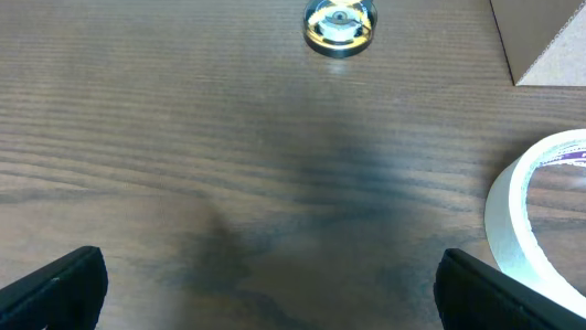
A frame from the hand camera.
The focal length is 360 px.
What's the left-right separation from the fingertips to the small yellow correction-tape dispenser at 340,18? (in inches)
1.8 inches to the right to line up with the small yellow correction-tape dispenser at 340,18.
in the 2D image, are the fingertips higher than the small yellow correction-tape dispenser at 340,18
No.
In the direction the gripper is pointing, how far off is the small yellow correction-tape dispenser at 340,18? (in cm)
About 16.7 centimetres along the axis.
